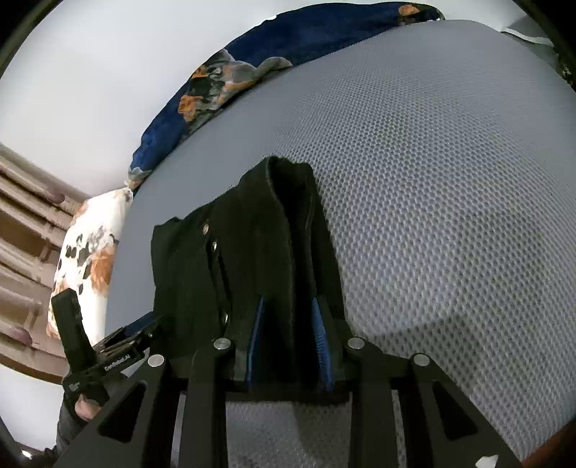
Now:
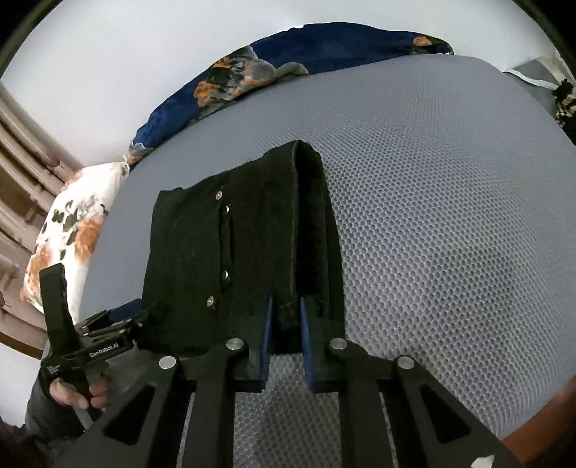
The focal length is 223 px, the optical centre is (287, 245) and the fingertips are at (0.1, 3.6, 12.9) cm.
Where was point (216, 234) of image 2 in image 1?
[207, 269]
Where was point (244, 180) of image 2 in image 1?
[227, 212]
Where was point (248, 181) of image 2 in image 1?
[231, 212]
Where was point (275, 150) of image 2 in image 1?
[251, 174]
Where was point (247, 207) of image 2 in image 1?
[234, 240]
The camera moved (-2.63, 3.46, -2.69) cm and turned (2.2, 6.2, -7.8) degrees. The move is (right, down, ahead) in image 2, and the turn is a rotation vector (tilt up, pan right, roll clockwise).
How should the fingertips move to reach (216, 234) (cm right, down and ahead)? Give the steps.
In image 1: (207, 269)
Lens distortion: small
Without the rotation = (207, 269) rotated by (-2.2, -6.2, 7.8) degrees = (175, 266)
Disparity in x = 175 - 216 = -41 px
Pixels from centre = 175 - 287 = -112 px
Depth = (focal length * move right - pixels from centre * move ahead) / disparity = (223 * (-2.63) - (-112) * (-2.69)) / (-41) = (-586.49 - 301.28) / (-41) = -887.77 / (-41) = 21.7 cm
Right of the camera ~ -7.1 cm
Down from the camera ~ -1.1 cm
From the fingertips = (right, down, depth) - fingertips = (-7.1, -1.1, 21.7) - (0.1, 3.6, 12.9) = (-7.2, -4.7, 8.8) cm
Between the fingers? no
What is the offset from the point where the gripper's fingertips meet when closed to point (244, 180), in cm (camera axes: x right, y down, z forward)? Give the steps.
In image 1: (227, 212)
Lens distortion: small
Without the rotation = (227, 212) rotated by (-2.2, -6.2, 7.8) degrees = (205, 210)
Disparity in x = 205 - 244 = -39 px
Pixels from centre = 205 - 287 = -82 px
Depth = (focal length * move right - pixels from centre * move ahead) / disparity = (223 * (-2.63) - (-82) * (-2.69)) / (-39) = (-586.49 - 220.58) / (-39) = -807.07 / (-39) = 20.7 cm
Right of the camera ~ -4.2 cm
Down from the camera ~ -6.3 cm
From the fingertips = (right, down, depth) - fingertips = (-4.2, -6.3, 20.7) - (0.1, 3.6, 12.9) = (-4.3, -9.9, 7.8) cm
Between the fingers? no
